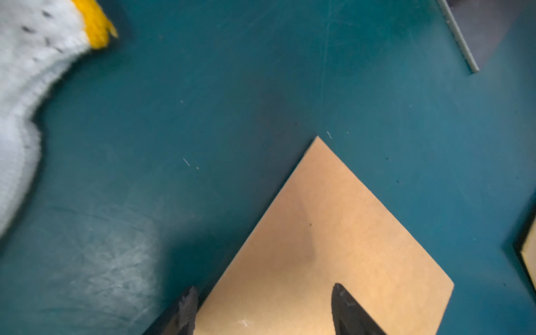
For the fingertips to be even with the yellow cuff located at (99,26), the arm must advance 3 centimeters.
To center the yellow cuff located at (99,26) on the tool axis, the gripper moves 7 centimeters to the left and 11 centimeters up.
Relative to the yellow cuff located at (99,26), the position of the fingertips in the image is lower.
